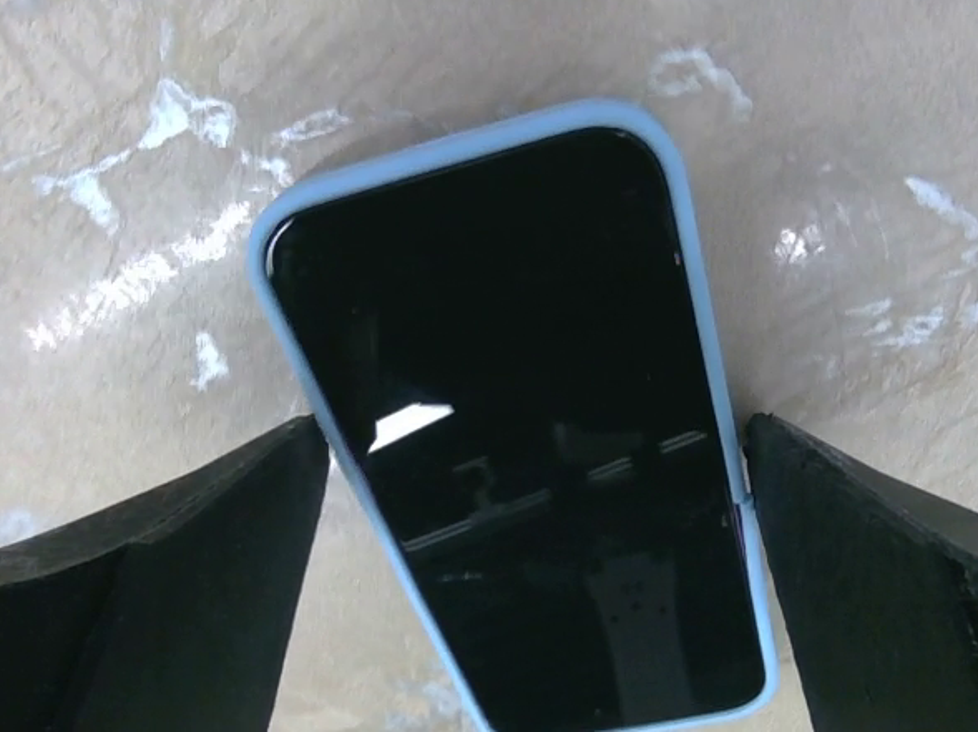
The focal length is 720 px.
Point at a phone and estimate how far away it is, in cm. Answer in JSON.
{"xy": [477, 266], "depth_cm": 12.4}
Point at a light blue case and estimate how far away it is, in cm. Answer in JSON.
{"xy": [588, 113], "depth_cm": 11.4}
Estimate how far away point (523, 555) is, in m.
0.153
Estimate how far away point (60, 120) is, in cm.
12.4
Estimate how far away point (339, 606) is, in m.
0.178
